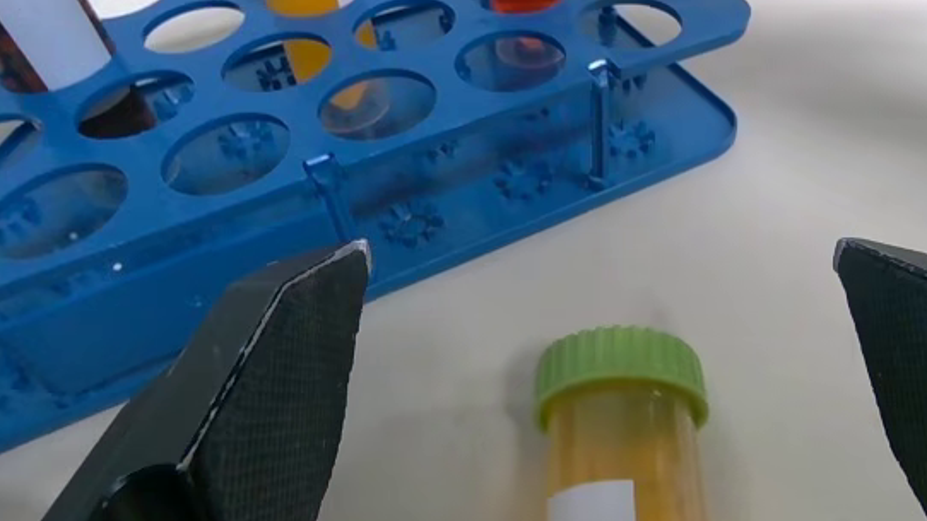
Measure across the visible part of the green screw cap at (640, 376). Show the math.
Real size: about 3.2 cm
Opposite edges: (535, 379), (701, 375)
Size in the image = sqrt((701 - 535)^2 + (379 - 375)^2) = 166 px
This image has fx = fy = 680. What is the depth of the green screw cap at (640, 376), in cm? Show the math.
Depth = focal length * real size / size in the image = 680 * 3.2 / 166 = 13.1 cm
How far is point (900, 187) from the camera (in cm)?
19.5
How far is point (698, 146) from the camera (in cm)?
21.2
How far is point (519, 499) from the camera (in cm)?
14.1
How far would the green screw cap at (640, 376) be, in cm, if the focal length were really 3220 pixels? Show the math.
Depth = focal length * real size / size in the image = 3220 * 3.2 / 166 = 62.1 cm
